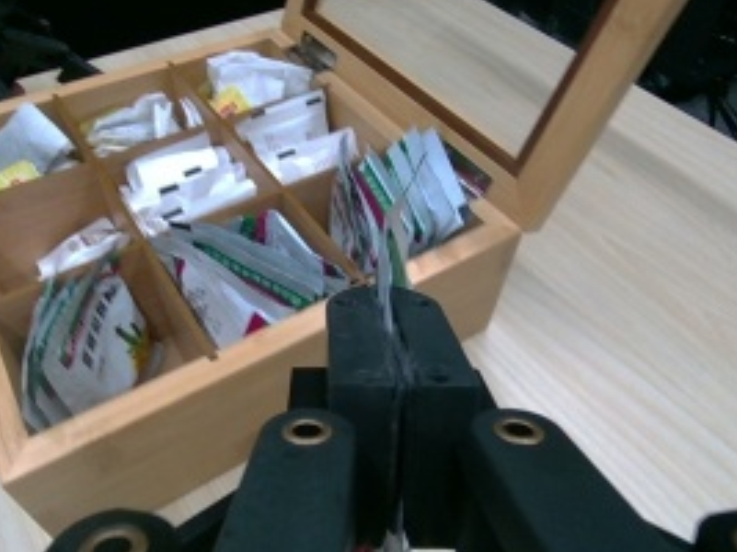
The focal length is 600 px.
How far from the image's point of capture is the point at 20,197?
0.922 ft

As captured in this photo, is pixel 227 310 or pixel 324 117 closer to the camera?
pixel 227 310

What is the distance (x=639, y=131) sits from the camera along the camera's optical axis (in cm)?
48.1

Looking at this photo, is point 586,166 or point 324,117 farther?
point 586,166

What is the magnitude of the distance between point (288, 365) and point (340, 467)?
17.5 cm

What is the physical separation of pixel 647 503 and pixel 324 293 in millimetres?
174

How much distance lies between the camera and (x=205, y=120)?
33.4 cm

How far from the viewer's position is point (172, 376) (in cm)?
21.3

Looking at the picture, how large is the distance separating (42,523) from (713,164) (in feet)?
1.569

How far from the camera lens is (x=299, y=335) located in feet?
0.755

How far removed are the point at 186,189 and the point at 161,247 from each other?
0.157ft

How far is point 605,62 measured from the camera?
24.6 centimetres

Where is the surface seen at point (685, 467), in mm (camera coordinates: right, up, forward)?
(148, -90, 289)

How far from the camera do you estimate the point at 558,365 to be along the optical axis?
323 millimetres

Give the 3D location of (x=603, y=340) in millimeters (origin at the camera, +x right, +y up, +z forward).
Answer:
(127, -36, 336)

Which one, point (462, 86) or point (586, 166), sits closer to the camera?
point (586, 166)

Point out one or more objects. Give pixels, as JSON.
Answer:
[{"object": "thin tea packet", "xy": [382, 274]}]

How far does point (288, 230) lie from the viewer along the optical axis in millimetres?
268
